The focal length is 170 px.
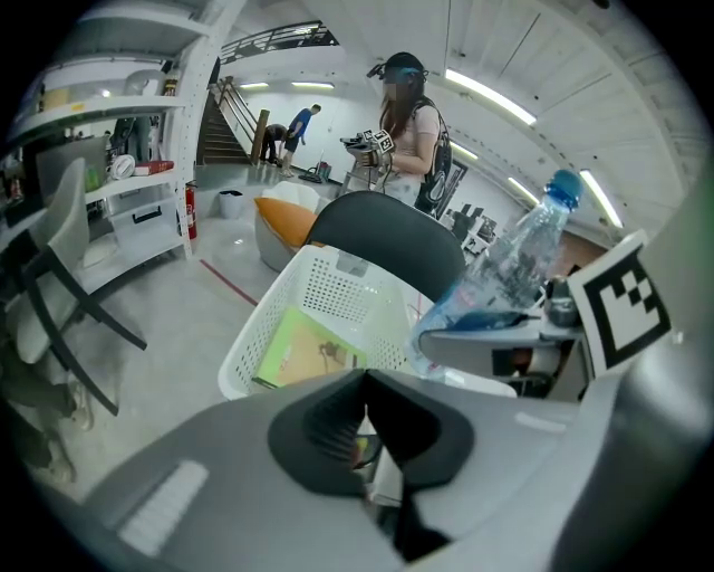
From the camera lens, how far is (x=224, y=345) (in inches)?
25.64

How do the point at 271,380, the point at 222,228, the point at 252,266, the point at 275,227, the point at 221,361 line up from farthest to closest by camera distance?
the point at 222,228
the point at 252,266
the point at 275,227
the point at 221,361
the point at 271,380

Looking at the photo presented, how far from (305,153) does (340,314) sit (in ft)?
15.87

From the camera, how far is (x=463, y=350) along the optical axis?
0.11m

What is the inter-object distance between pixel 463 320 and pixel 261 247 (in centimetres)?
126.8

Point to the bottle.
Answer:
(513,263)

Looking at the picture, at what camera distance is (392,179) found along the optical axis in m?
0.79

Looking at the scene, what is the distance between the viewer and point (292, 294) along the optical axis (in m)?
0.38

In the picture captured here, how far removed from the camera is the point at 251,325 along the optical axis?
7.45 inches

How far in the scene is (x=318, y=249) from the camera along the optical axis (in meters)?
0.40

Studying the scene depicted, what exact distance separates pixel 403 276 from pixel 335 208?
258mm

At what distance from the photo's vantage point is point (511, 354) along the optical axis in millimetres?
86

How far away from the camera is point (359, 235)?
0.43 meters

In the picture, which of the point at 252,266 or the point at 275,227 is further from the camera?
the point at 252,266

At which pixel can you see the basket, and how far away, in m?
[322,296], 0.472 m

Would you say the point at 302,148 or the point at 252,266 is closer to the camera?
the point at 252,266

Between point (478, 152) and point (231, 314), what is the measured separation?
5.61 m

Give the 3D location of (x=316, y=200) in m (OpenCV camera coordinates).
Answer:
(-0.438, -0.812, 1.476)

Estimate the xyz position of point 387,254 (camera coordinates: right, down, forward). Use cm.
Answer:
(6.7, -8.3, 43.6)
